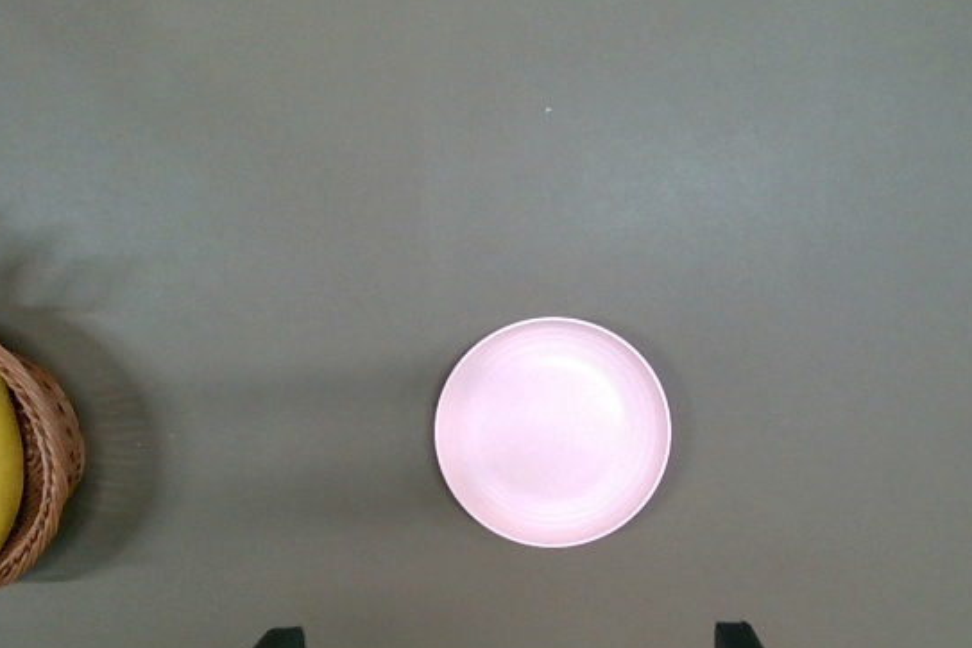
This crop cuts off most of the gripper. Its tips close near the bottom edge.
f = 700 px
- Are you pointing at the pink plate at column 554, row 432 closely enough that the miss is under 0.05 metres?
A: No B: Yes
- B
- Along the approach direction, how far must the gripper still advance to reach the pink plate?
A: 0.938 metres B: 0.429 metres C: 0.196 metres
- B
